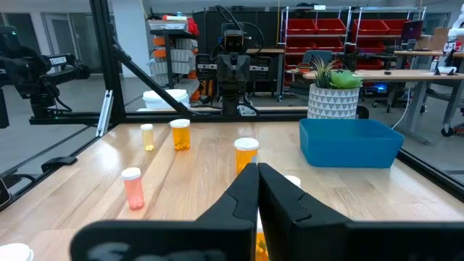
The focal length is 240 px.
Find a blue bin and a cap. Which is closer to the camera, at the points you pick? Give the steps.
Blue bin: at (346, 143), depth ≈ 45.0 cm
Cap: at (131, 173), depth ≈ 34.1 cm
Comparison: 34.1 < 45.0
Closer to the camera: cap
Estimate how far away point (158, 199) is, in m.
0.381
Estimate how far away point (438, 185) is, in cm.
40.8
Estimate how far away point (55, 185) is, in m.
0.418
